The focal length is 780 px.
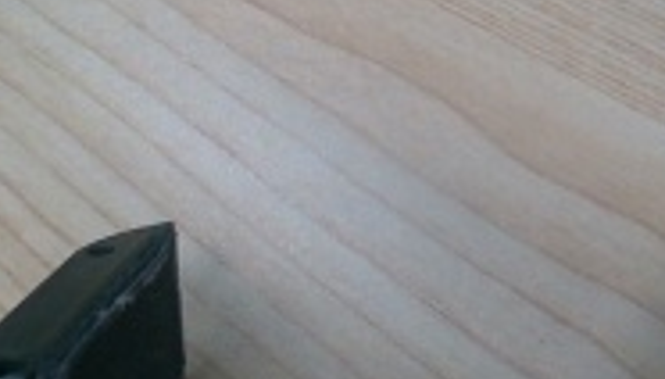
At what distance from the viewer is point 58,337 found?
2.61 inches

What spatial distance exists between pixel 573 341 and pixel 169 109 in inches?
2.88

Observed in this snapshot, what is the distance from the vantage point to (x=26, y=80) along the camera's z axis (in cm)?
13.5

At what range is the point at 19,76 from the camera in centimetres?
13.5

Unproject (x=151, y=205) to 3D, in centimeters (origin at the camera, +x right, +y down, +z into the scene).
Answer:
(-2.7, 0.3, 12.0)

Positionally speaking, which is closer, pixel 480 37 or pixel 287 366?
pixel 287 366

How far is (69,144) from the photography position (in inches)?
5.01

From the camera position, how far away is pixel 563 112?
125 millimetres

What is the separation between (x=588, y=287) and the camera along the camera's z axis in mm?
109

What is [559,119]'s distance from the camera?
0.12 metres

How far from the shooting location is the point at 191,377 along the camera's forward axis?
0.348ft

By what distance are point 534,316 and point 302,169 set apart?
0.137 feet

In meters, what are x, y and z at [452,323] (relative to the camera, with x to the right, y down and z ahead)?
(0.017, 0.019, 0.108)

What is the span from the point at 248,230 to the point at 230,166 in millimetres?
12

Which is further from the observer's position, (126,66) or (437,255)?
(126,66)

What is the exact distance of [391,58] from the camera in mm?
133

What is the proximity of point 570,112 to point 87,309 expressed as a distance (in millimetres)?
85

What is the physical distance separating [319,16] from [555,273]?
0.06 meters

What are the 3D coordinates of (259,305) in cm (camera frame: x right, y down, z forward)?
(-1.0, 1.7, 11.1)
